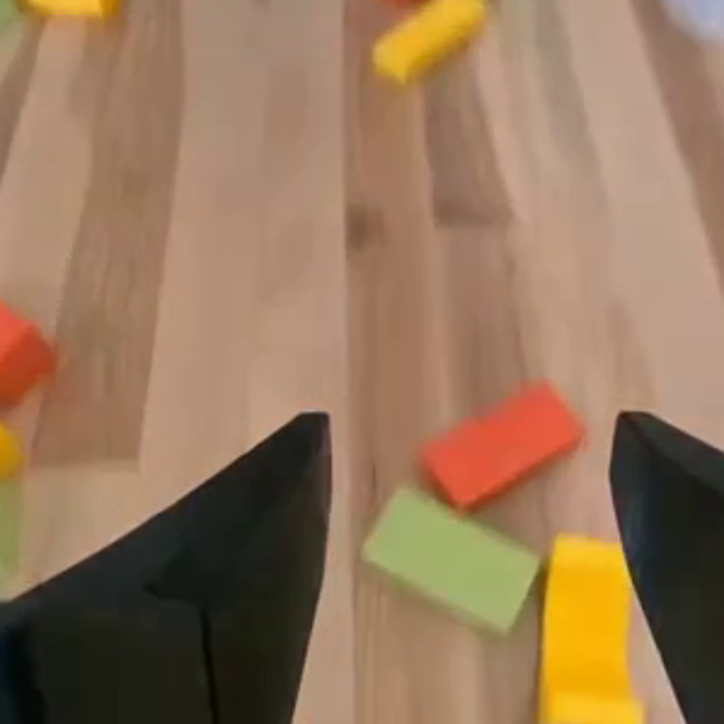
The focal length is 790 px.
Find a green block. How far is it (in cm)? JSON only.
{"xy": [456, 562], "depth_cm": 28.8}
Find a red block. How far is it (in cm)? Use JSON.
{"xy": [500, 444], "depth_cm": 31.2}
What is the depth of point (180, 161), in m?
0.413
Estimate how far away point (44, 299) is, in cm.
36.8
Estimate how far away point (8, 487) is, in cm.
31.4
